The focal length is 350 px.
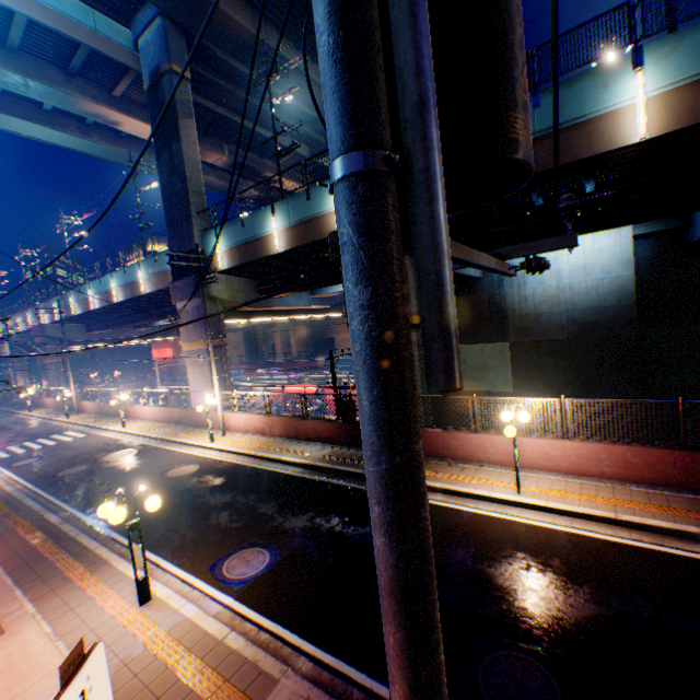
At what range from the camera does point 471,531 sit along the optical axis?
837cm

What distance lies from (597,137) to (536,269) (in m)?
11.6

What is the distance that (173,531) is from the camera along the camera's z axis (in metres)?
9.91

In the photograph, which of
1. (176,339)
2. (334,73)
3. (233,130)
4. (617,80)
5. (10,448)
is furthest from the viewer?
(176,339)

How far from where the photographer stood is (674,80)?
9562mm

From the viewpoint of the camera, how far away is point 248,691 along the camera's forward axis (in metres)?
4.95

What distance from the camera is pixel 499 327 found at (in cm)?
2119

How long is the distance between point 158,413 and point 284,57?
2635 cm

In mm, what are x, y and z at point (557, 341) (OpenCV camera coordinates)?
(11575, -458, 19547)

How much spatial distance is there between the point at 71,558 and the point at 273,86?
31841mm

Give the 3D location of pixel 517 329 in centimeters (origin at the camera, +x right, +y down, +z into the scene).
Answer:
(989, -119, 2062)

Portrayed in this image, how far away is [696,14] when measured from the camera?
9.12 m

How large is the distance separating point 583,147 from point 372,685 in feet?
47.1

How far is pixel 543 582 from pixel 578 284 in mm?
16787

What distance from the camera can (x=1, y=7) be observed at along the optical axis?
19469mm

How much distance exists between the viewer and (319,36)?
108 centimetres

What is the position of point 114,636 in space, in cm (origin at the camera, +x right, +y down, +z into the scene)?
(-417, 507, 620)

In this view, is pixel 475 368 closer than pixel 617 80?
No

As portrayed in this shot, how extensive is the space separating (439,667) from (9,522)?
15.6m

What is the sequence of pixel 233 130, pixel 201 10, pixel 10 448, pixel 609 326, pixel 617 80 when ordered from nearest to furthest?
pixel 617 80, pixel 609 326, pixel 201 10, pixel 10 448, pixel 233 130

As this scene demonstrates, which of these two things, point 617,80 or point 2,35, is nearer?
point 617,80

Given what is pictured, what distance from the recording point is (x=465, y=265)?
6.76 ft
